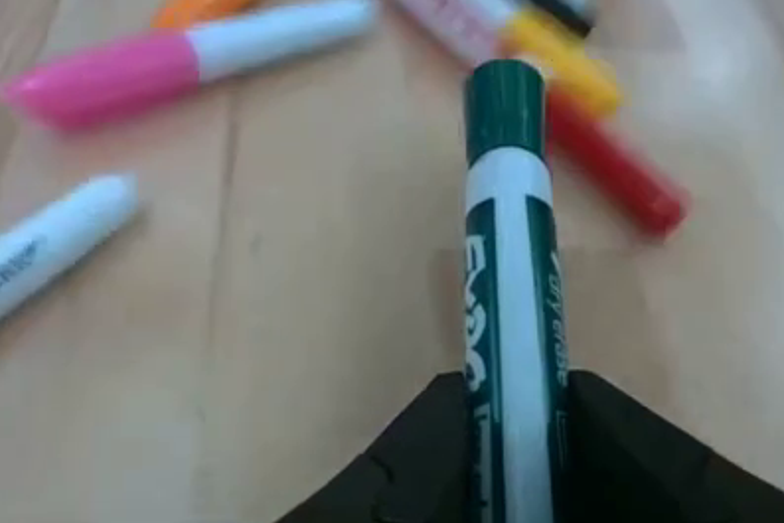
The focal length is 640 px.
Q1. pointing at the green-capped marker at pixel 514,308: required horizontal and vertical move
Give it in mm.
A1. 2 millimeters to the left, 18 millimeters up.

